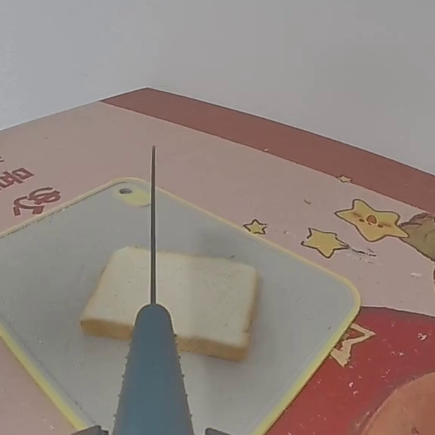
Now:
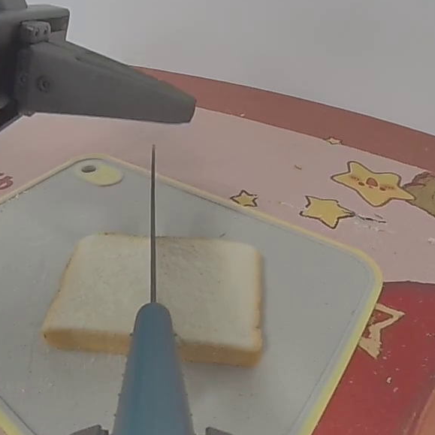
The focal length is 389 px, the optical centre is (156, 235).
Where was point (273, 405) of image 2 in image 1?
[252, 391]
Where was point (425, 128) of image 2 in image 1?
[433, 170]
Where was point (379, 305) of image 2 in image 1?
[354, 324]
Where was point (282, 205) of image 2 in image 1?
[287, 235]
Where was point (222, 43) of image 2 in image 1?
[253, 80]
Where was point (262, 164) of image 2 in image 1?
[276, 197]
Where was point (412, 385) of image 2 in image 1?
[370, 391]
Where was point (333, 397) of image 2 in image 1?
[301, 392]
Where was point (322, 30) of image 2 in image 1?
[344, 75]
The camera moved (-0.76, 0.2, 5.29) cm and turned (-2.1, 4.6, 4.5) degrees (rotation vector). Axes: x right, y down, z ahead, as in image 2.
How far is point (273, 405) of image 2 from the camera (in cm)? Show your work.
Match in image 1: (252, 391)
Lens distortion: too large to triangulate
Depth ≈ 15.2 cm
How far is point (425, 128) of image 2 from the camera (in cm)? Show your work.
Match in image 1: (433, 170)
Lens distortion: too large to triangulate
Depth ≈ 37.0 cm
